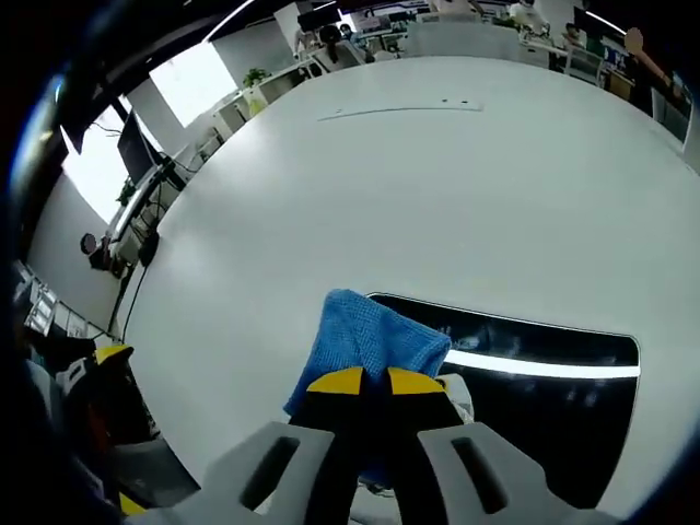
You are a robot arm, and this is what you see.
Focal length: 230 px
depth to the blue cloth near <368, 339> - 11.4cm
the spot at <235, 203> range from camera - 31.0cm
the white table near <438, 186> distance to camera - 20.3cm
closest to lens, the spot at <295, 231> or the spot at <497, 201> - The spot at <497, 201>
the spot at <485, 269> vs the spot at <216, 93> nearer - The spot at <485, 269>
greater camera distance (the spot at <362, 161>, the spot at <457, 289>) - The spot at <362, 161>
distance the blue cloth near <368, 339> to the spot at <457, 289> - 7.4cm
